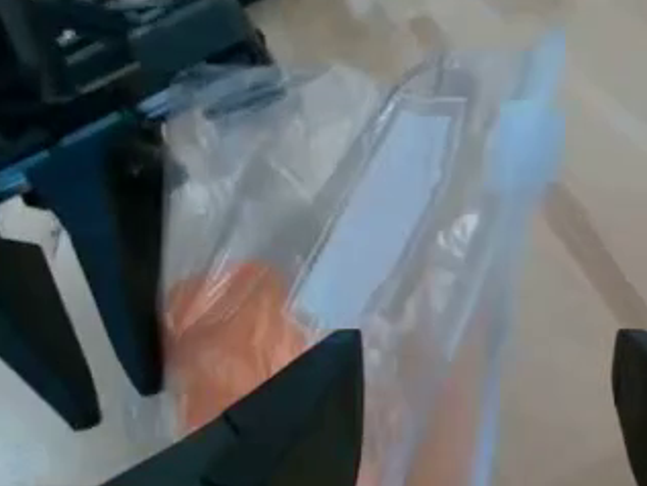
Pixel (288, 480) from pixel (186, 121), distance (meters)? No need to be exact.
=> Taking depth into account, pixel (288, 480) and pixel (186, 121) are 0.17 metres apart.
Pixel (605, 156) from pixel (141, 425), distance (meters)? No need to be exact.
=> Taking depth into account, pixel (605, 156) and pixel (141, 425) are 0.19 metres apart.
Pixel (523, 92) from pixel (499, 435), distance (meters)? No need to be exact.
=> Taking depth into account, pixel (523, 92) and pixel (499, 435) are 0.16 metres apart.
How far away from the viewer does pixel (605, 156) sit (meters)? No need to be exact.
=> Relative to the camera, pixel (605, 156) sits at a depth of 0.23 metres.
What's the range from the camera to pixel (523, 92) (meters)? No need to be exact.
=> In this image, the depth of pixel (523, 92) is roughly 0.28 metres.
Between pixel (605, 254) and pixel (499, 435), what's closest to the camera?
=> Looking at pixel (605, 254) and pixel (499, 435), the camera sits closer to pixel (499, 435).
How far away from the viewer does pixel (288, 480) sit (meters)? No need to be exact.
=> The z-distance from the camera to pixel (288, 480) is 0.07 metres.
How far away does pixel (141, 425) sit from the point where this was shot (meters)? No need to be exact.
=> Pixel (141, 425) sits 0.24 metres from the camera.
